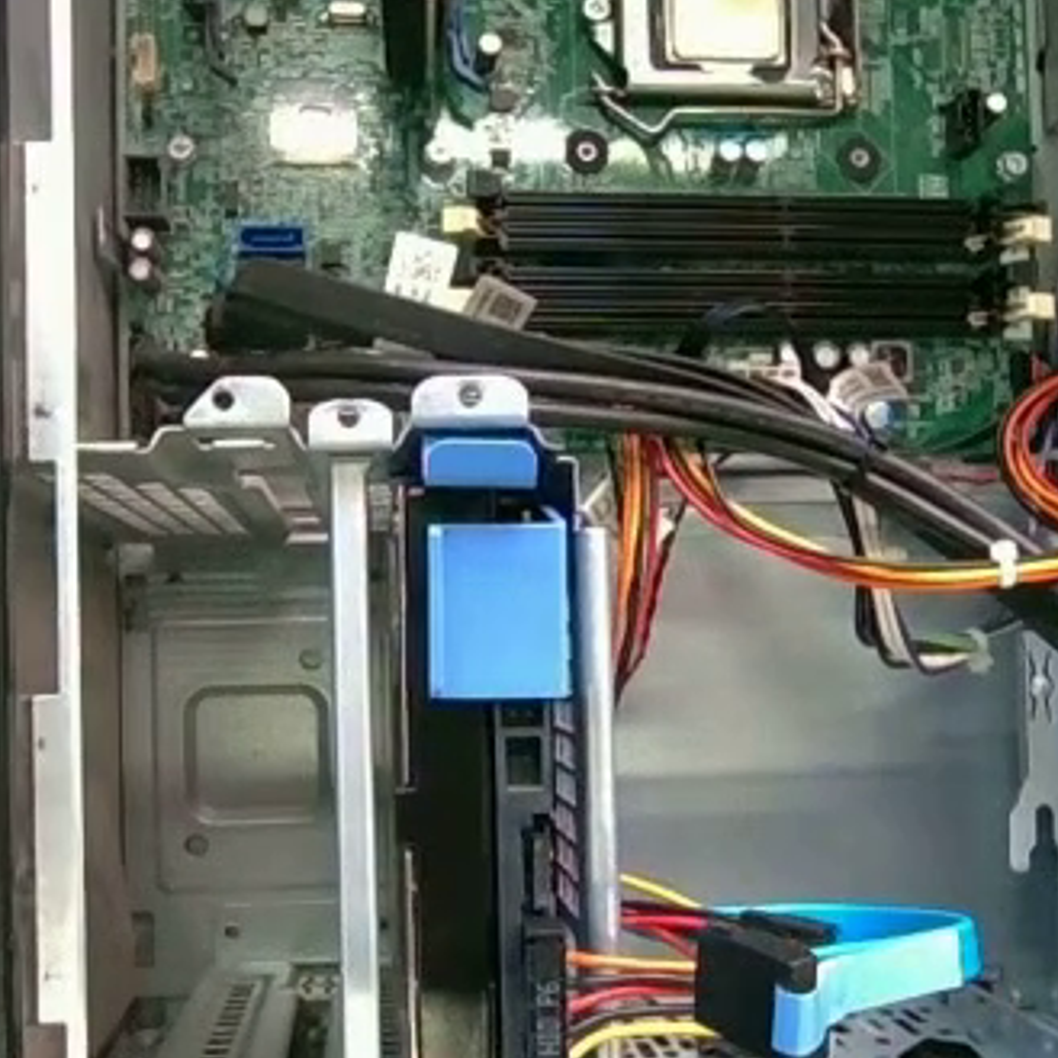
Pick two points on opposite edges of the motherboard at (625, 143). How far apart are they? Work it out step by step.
True size: about 24.3 cm
Opposite edges: (123, 143), (1030, 143)
Size in pixels = 1030 - 123 = 907 px
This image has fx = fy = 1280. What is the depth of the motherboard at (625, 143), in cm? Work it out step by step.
Depth = focal length * true size / size in pixels = 1280 * 24.3 / 907 = 34.3 cm
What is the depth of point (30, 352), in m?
0.17
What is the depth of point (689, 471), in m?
0.28
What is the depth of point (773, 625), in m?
0.35
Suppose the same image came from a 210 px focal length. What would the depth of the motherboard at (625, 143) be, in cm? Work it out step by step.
Depth = focal length * true size / size in pixels = 210 * 24.3 / 907 = 5.6 cm
